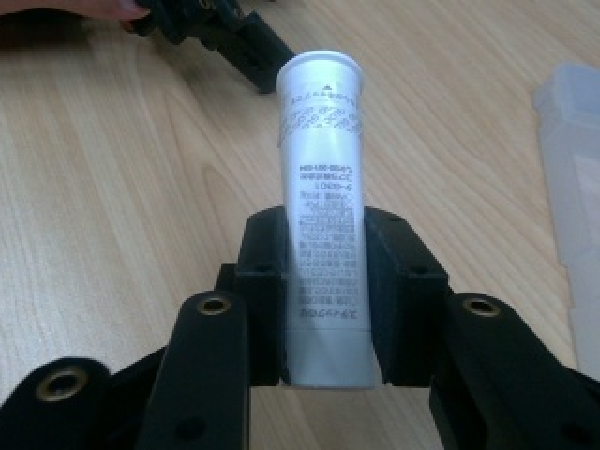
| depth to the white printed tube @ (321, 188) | 101 millimeters |
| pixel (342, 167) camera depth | 104 millimeters |
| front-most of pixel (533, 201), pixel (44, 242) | pixel (44, 242) |
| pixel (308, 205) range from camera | 99 millimeters |
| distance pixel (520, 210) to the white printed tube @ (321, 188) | 142 millimeters |
